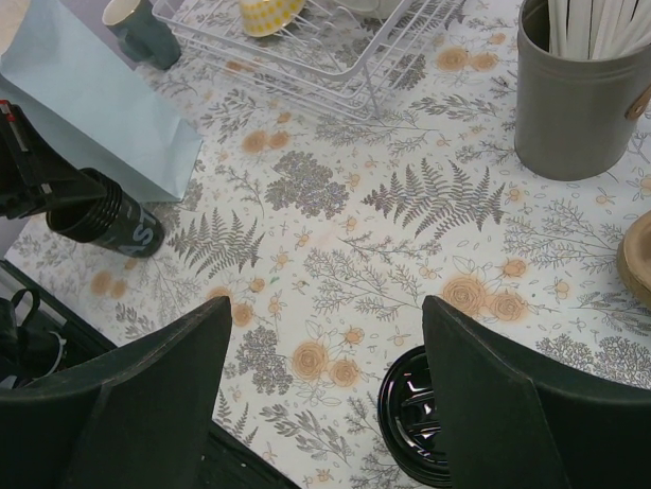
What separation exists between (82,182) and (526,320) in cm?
47.8

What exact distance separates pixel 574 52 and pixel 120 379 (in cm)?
41.9

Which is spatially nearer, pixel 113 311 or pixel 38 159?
pixel 38 159

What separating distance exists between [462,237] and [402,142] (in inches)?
5.82

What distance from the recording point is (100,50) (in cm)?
48.5

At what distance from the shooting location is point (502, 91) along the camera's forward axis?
48.6 centimetres

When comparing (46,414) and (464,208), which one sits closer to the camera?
(46,414)

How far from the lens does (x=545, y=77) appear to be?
0.321 metres

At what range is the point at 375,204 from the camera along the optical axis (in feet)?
1.599

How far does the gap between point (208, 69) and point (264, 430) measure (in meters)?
0.589

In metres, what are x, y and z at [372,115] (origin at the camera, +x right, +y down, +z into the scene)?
(0.061, -0.168, 0.543)

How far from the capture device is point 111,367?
0.082m

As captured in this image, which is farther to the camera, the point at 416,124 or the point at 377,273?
the point at 416,124

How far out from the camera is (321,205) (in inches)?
20.28

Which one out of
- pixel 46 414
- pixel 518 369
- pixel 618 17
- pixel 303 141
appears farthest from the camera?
pixel 303 141

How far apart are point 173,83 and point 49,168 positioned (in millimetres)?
382

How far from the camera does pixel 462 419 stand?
103mm

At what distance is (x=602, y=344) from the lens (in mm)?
349

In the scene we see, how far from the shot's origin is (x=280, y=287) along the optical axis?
0.490m

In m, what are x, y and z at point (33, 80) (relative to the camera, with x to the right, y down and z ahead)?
(-0.292, -0.164, 0.418)

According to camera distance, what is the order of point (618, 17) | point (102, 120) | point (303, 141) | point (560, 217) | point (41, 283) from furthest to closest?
point (41, 283)
point (303, 141)
point (102, 120)
point (560, 217)
point (618, 17)

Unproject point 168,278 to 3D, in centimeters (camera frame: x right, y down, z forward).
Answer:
(-21.2, 4.6, 56.2)

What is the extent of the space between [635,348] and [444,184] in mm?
235
